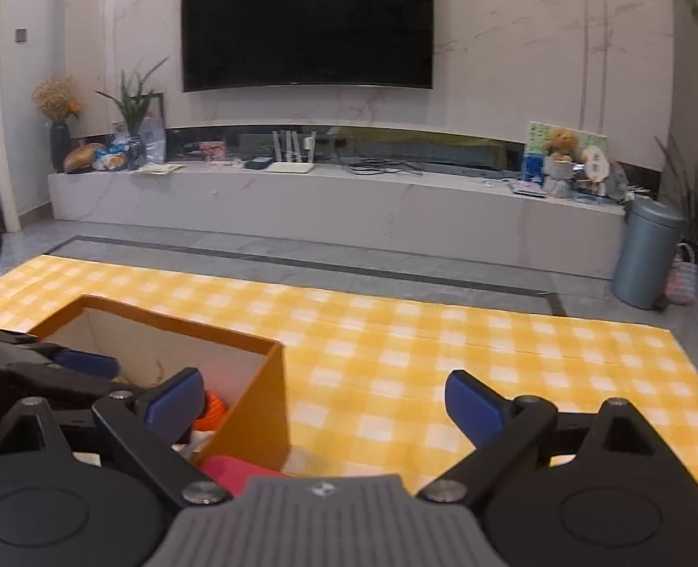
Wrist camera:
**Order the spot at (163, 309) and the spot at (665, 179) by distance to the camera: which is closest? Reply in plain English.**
That would be the spot at (163, 309).

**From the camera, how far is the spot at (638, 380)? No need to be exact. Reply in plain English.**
It's roughly 0.4 metres from the lens.

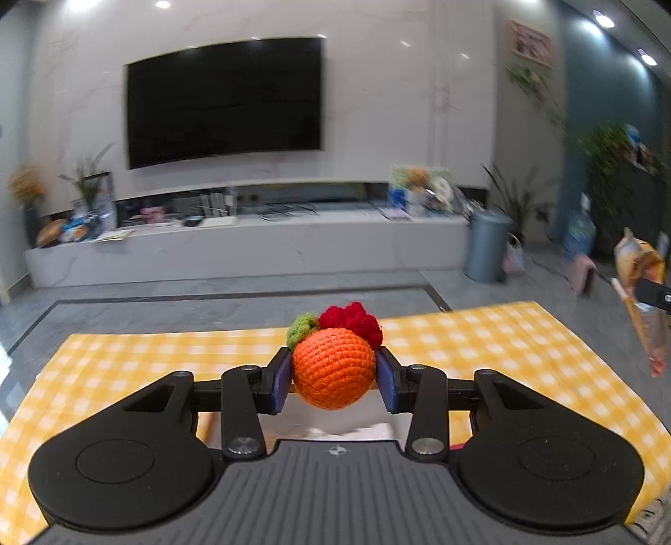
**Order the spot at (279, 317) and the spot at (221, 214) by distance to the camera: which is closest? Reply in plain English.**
That would be the spot at (279, 317).

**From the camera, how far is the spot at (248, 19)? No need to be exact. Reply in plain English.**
It's roughly 1.3 metres from the lens.

